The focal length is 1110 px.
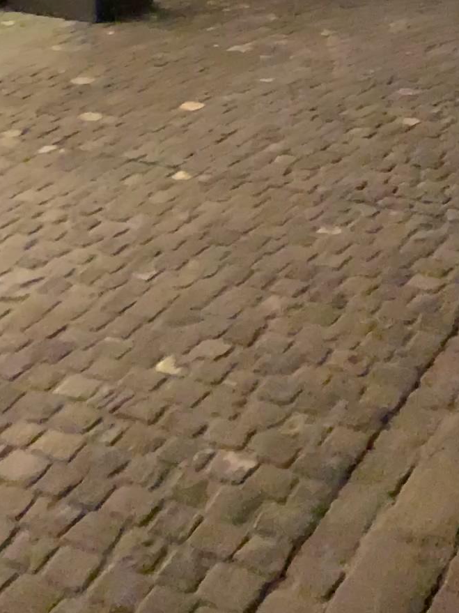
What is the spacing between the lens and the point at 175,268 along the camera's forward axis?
315 centimetres

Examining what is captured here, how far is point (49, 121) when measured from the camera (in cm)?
433

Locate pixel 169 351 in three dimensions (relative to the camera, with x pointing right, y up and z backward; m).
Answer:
(-0.15, -0.11, -2.72)

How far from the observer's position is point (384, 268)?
10.4ft

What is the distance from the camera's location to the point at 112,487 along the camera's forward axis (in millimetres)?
2230

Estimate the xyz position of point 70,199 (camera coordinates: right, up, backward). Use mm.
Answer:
(-518, 347, -3593)

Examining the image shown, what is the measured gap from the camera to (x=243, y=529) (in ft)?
6.99

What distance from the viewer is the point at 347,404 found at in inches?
99.8

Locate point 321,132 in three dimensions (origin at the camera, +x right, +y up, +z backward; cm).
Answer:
(35, 66, -424)

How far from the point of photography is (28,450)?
2.33m

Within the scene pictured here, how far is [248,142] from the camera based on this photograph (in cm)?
413

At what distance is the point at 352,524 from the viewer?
2.16m
